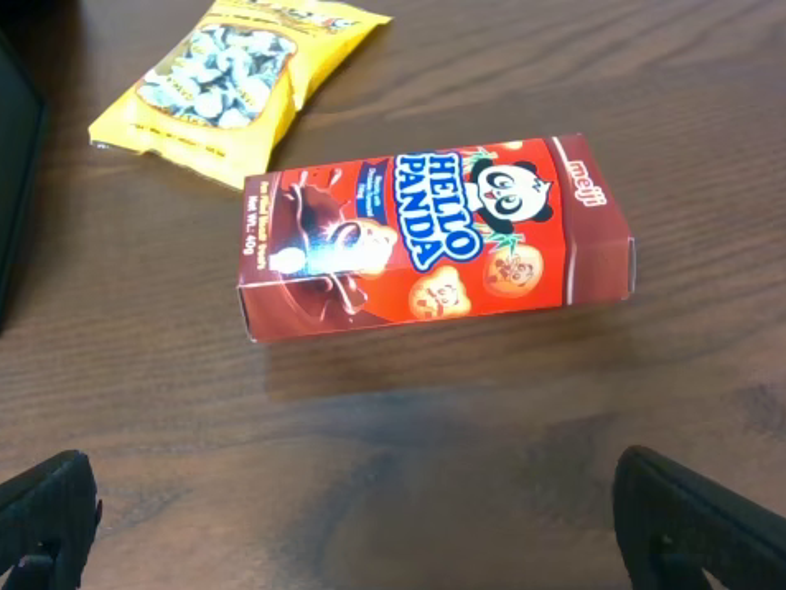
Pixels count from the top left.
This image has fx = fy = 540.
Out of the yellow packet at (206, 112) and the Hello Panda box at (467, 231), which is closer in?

Hello Panda box

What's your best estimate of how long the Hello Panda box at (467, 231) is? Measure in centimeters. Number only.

13.7

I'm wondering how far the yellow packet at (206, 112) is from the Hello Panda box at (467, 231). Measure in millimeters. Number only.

163

